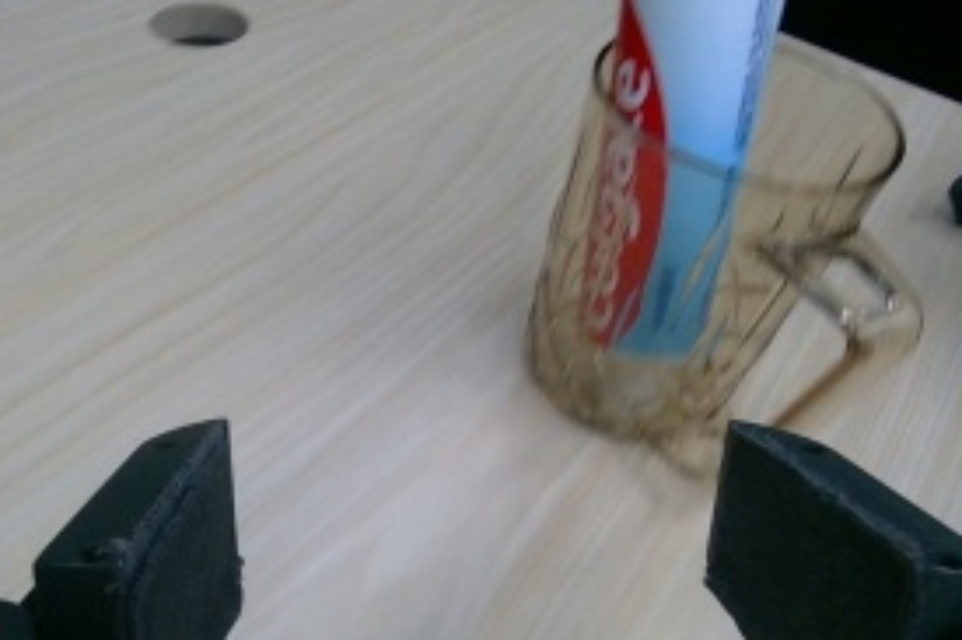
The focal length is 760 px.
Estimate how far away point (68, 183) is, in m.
0.298
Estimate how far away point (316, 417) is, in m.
0.240
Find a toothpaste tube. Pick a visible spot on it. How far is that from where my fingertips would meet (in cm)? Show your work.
Where the fingertips would meet: at (474, 470), depth ≈ 11.4 cm
Toothpaste tube: at (690, 57), depth ≈ 18.4 cm
Forward = object depth - fingertip depth = 18.4 - 11.4 = 7.0 cm
Right of the fingertips ≈ 5.9 cm
Down from the fingertips ≈ -9.6 cm
Total distance = √(forward² + right² + down²) = √(7.0² + 5.9² + (-9.6)²) = 13.3 cm
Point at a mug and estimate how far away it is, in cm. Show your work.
Location: (641, 354)
Edge pixels: (682, 470), (799, 49)
Size in the image = √((799 - 682)² + (470 - 49)²) = 437 px
Real size ≈ 12.7 cm
Distance from the camera = focal length · real size / size in the image = 760 · 12.7 / 437 = 22.1 cm
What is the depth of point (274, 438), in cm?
23.4
